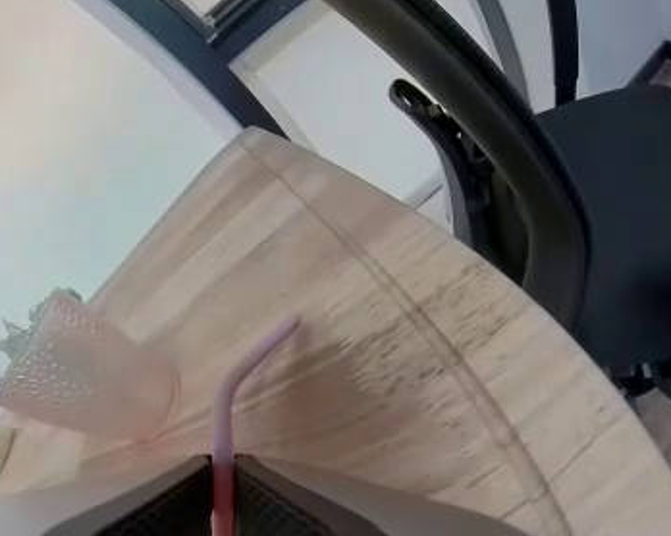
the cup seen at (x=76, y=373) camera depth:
10.4 centimetres
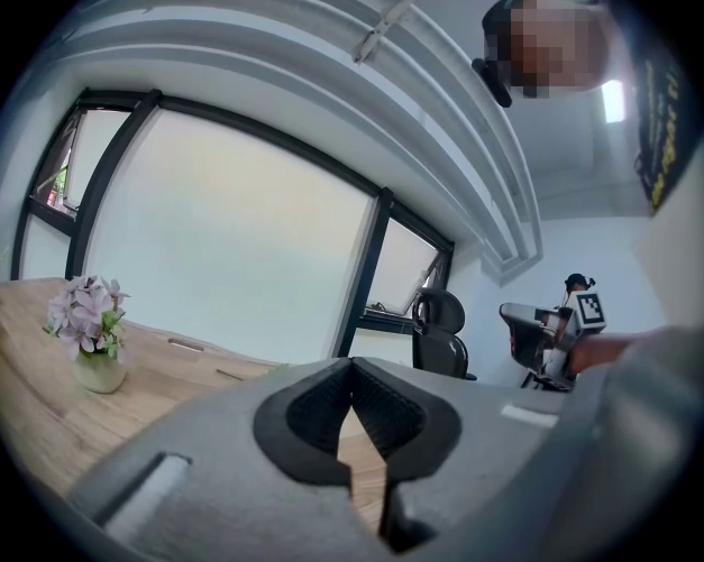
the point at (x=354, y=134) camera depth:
66.9 centimetres
